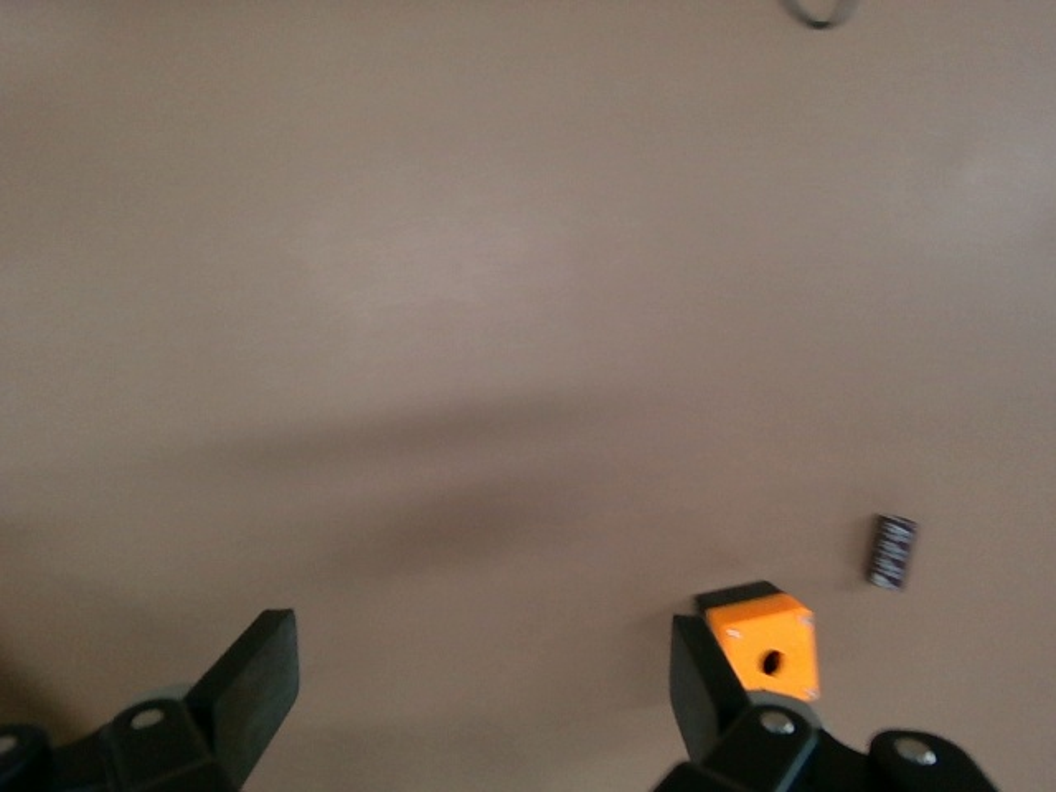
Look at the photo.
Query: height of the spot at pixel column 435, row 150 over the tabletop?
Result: 0.000 m
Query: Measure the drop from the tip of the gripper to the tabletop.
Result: 0.354 m
